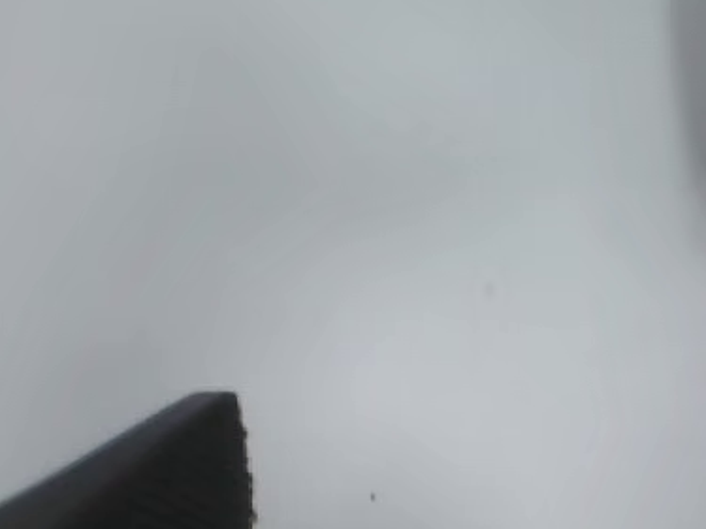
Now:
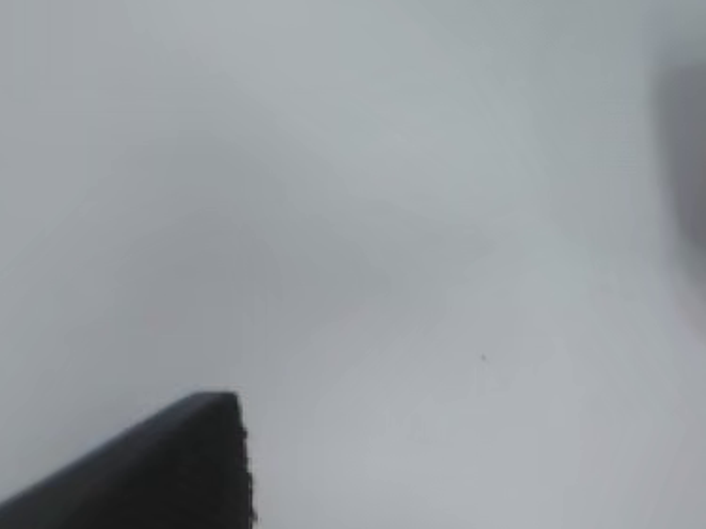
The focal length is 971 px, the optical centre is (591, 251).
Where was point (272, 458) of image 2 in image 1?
[271, 395]
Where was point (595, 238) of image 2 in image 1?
[605, 163]
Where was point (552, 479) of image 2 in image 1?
[559, 417]
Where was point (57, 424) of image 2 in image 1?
[50, 359]
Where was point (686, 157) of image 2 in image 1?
[701, 75]
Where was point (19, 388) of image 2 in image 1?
[9, 321]
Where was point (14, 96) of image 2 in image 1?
out of view
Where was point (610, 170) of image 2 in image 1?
[621, 89]
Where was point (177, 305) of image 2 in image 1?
[170, 234]
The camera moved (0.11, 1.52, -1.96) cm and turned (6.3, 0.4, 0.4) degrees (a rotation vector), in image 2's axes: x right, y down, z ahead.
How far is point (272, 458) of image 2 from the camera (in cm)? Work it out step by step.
Match in image 1: (271, 395)
Lens distortion: small
Corrected for the turn = (271, 395) rotated by (-6.3, -0.4, -0.4) degrees = (257, 509)
Shift in y = 509 − 458 = 51 px
Pixels from centre = 509 − 251 = 258 px
Depth = (focal length × move down − pixels from centre × move ahead) / shift = (971 × 1.52 − 258 × (-1.96)) / 51 = (1475.92 − (-505.68)) / 51 = 1981.6 / 51 = 38.9 cm
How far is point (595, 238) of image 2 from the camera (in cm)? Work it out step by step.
Match in image 1: (605, 163)
Lens distortion: small
Corrected for the turn = (605, 163) rotated by (-6.3, -0.4, -0.4) degrees = (598, 270)
Shift in y = 270 − 238 = 32 px
Pixels from centre = 270 − 251 = 19 px
Depth = (focal length × move down − pixels from centre × move ahead) / shift = (971 × 1.52 − 19 × (-1.96)) / 32 = (1475.92 − (-37.24)) / 32 = 1513.16 / 32 = 47.3 cm
